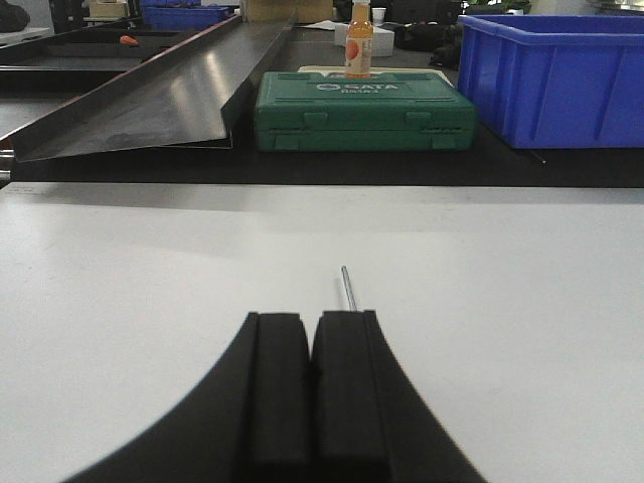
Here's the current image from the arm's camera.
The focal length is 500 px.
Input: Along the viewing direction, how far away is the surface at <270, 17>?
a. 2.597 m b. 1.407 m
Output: a
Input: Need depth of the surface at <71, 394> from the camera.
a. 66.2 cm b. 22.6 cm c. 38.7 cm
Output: c
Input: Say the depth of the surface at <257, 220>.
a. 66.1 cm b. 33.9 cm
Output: a
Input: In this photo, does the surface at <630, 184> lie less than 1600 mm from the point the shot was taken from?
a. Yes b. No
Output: a
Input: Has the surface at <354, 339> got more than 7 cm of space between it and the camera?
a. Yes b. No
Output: a
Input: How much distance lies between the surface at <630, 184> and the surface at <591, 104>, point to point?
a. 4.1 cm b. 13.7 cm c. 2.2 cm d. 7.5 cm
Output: b
